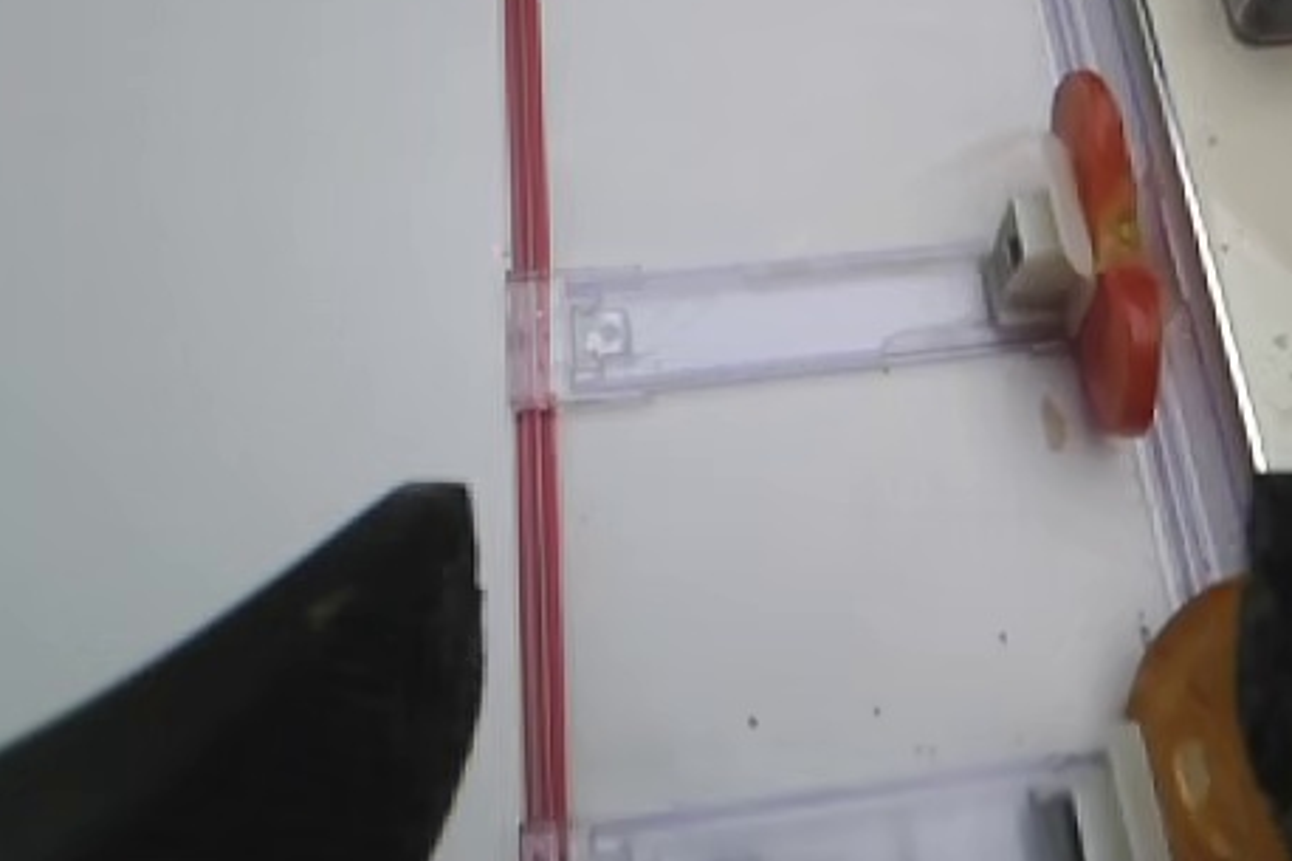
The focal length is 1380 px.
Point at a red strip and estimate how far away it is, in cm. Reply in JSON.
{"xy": [540, 467], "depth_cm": 36.4}
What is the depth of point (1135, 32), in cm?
42.1
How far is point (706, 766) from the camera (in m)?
0.335
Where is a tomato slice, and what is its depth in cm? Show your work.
Position in the image: (1121, 326)
Opposite edges: (1112, 433), (1124, 270)
Span in the image = sqrt((1124 - 1112)^2 + (433 - 270)^2) = 163 px
True span: about 4.0 cm
Depth = focal length * true span / span in the image = 1380 * 4.0 / 163 = 33.9 cm
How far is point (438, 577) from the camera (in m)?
0.108
